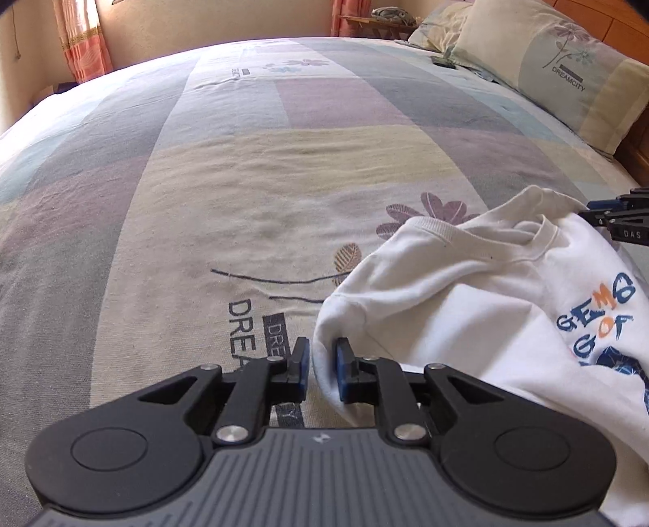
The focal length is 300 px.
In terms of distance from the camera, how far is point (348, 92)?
17.23 inches

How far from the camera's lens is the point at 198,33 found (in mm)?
1449

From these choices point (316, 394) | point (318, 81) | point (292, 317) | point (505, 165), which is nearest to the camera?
point (316, 394)

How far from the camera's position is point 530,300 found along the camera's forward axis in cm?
18.4

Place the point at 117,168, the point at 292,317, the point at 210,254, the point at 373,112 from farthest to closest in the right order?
the point at 373,112 → the point at 117,168 → the point at 210,254 → the point at 292,317

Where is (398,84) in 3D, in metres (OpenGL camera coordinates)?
(0.151, 0.370, -0.494)

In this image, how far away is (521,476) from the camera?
40mm

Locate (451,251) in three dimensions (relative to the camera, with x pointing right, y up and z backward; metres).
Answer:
(0.090, 0.016, -0.196)

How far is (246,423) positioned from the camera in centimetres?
6.4

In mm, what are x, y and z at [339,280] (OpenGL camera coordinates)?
(12, -4, -203)

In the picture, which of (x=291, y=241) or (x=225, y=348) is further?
(x=291, y=241)

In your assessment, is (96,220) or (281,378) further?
(96,220)

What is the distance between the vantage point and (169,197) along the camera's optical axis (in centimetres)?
24.8

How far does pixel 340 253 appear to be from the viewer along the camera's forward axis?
21.9cm

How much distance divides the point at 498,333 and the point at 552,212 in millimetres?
183

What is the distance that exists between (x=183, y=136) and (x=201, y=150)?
5.9 centimetres

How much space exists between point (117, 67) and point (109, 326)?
2.344 m

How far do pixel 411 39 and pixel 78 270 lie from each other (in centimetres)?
150.4

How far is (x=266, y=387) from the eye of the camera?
0.270ft

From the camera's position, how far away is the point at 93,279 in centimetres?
18.9

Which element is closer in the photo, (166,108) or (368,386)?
(368,386)

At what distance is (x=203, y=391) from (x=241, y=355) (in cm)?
9.4
